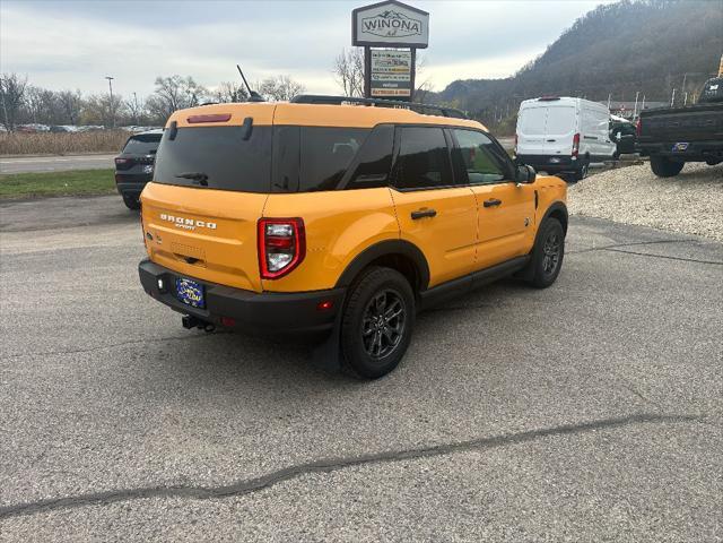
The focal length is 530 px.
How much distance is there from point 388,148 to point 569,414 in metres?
2.06

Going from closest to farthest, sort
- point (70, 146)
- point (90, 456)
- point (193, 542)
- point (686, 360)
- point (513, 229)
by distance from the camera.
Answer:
point (193, 542) < point (90, 456) < point (686, 360) < point (513, 229) < point (70, 146)

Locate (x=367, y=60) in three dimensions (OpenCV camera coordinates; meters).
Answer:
(0.18, -6.13, 15.40)

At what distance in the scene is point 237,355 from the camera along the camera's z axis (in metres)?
4.04

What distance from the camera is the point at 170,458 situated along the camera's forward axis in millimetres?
2762

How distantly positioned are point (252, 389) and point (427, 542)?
5.51 feet

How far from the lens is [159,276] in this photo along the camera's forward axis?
3672mm

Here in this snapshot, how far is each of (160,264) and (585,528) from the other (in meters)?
3.08

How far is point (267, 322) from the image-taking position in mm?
3102

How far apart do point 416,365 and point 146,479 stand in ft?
6.46

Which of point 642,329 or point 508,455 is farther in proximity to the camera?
point 642,329

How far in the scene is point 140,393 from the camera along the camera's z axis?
11.4ft

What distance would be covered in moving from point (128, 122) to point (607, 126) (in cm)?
7745

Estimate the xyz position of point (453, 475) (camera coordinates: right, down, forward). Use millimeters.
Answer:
(458, 1014, 2631)

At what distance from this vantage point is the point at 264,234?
9.80ft

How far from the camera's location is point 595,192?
482 inches

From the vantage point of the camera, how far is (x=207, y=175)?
11.1 feet

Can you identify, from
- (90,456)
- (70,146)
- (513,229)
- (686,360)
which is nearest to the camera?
(90,456)

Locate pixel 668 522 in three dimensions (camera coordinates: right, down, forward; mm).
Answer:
(1347, 1099, 2322)

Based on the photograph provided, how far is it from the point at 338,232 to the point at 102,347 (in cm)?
230

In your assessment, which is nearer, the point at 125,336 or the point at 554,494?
the point at 554,494

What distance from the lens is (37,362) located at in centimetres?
390
